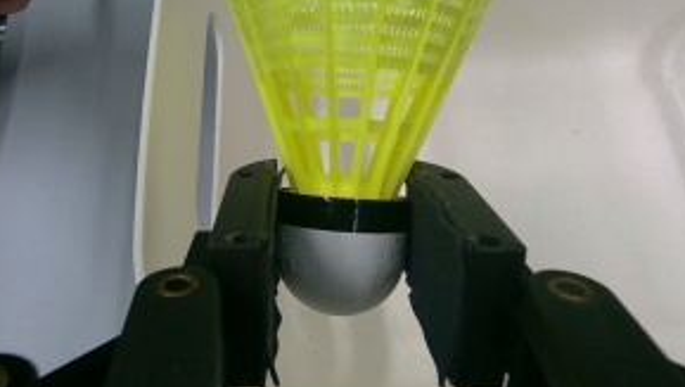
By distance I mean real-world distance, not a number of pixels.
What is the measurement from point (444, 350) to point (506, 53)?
0.236 metres

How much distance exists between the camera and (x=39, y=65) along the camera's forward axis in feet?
0.953

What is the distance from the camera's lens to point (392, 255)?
93 millimetres

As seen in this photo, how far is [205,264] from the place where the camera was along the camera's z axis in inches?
2.90

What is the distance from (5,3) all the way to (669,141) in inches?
13.11

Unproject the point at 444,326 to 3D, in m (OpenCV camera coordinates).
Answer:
(0.015, 0.020, 0.081)

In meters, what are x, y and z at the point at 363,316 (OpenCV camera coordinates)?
(0.009, 0.056, 0.240)

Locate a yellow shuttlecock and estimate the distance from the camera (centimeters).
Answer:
[359,58], 8.3 centimeters

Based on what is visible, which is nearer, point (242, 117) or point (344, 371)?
point (242, 117)

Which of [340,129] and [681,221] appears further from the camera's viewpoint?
[681,221]

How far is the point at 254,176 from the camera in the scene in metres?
0.096

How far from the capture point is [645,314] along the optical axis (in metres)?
0.244

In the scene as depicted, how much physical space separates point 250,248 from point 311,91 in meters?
0.030

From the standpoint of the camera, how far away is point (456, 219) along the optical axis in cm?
8.1

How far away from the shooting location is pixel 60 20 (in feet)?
0.988

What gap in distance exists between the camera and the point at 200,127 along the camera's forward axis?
0.148m

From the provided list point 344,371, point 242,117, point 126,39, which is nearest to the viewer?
point 242,117

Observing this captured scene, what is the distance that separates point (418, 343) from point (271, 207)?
171 millimetres
